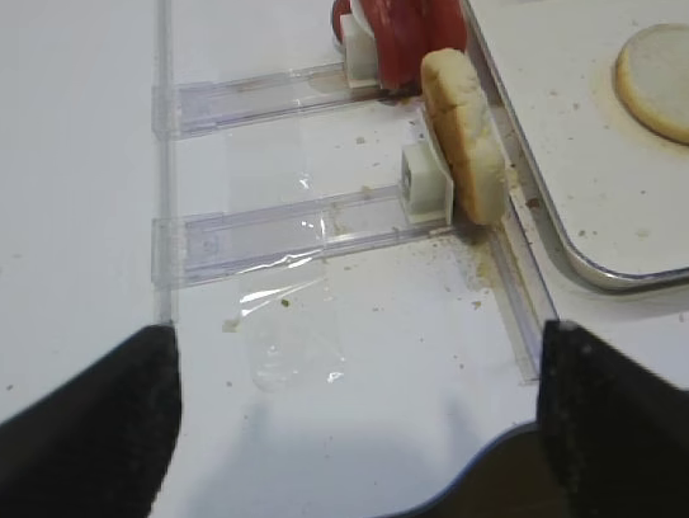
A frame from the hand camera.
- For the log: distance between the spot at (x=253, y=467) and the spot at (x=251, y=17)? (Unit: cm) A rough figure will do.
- Roughly 29 cm
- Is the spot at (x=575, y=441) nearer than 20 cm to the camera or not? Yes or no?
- Yes
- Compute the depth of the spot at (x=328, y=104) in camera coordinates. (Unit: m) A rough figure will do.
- Roughly 0.37 m
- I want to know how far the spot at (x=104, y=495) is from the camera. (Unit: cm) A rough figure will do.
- Roughly 9 cm
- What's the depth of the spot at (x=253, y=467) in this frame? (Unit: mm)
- Roughly 271 mm
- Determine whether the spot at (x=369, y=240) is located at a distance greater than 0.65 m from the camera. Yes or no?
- No
